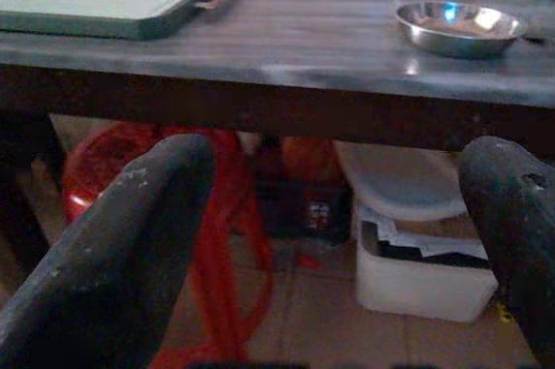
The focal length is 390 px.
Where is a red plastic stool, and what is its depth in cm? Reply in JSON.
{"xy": [100, 156], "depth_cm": 62.8}
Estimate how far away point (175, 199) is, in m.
0.07
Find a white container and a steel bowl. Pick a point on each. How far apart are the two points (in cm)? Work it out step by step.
White container: pixel (391, 286), depth ≈ 83.5 cm
Steel bowl: pixel (458, 20), depth ≈ 46.3 cm
Offset across the image ≈ 45.7 cm
Depth offset = 83.5 - 46.3 = 37.2 cm
Distance = √(offset across the image² + depth offset²) = √(45.7² + 37.2²) = 58.9 cm
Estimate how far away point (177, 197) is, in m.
0.08
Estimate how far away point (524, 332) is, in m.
0.07
